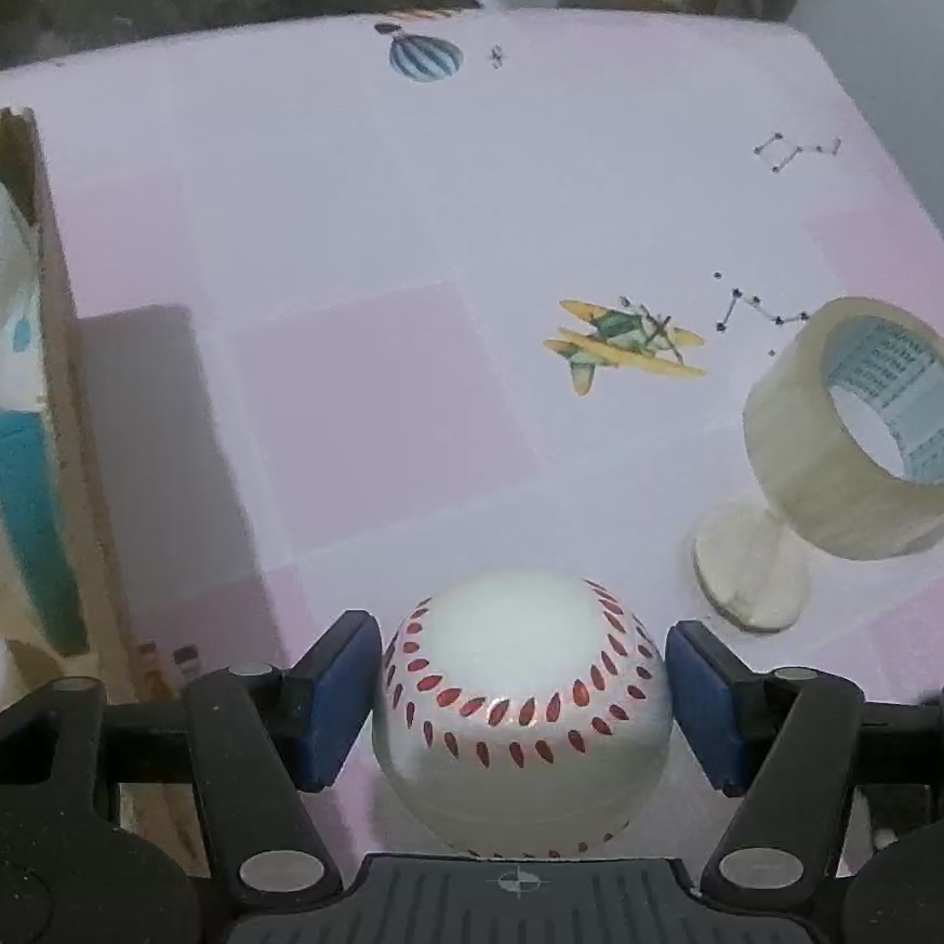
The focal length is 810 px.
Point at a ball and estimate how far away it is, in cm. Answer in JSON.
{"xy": [527, 676], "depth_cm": 12.3}
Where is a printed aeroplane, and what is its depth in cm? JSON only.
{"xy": [629, 346], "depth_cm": 33.9}
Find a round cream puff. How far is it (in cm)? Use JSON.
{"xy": [748, 568], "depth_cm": 30.2}
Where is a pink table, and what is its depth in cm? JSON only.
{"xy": [359, 222], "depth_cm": 33.7}
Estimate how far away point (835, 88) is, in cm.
48.8
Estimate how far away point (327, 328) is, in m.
0.309
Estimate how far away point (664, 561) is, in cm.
29.7
